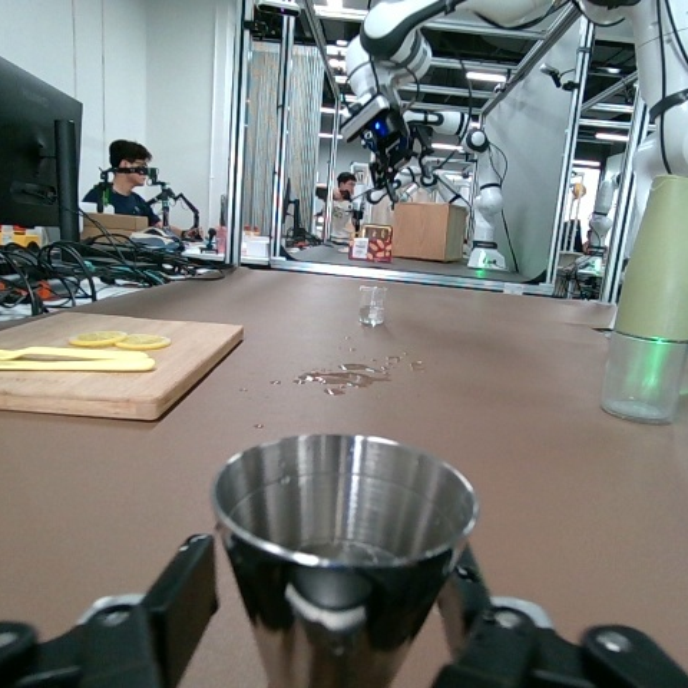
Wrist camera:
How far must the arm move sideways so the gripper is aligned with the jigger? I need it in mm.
5mm right.
